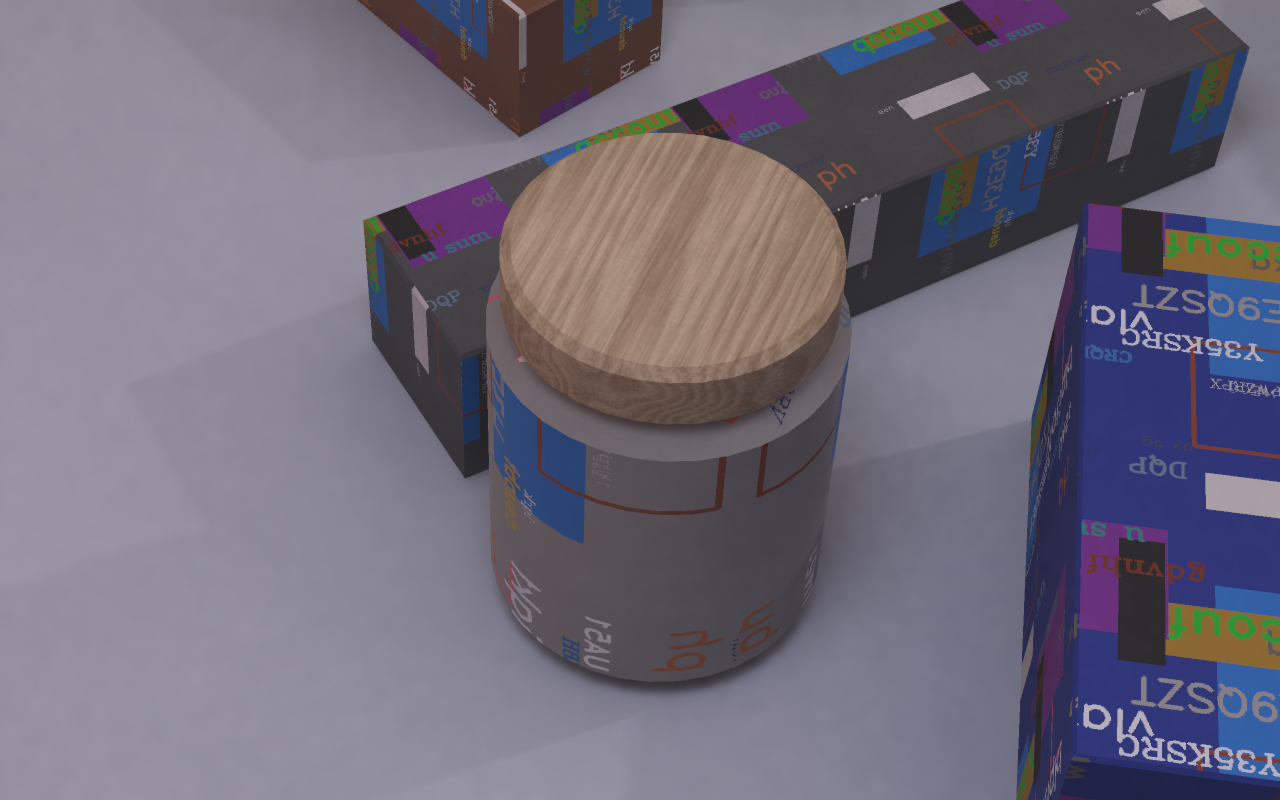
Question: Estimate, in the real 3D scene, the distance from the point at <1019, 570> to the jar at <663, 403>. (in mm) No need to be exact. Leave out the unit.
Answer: 123

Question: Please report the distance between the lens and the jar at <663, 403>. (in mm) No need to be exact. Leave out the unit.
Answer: 417

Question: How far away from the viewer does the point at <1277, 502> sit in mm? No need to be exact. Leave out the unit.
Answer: 432

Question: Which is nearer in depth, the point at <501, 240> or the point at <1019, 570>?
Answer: point at <501, 240>

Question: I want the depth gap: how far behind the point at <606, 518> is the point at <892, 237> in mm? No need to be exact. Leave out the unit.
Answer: 97

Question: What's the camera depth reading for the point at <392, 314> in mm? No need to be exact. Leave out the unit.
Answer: 519

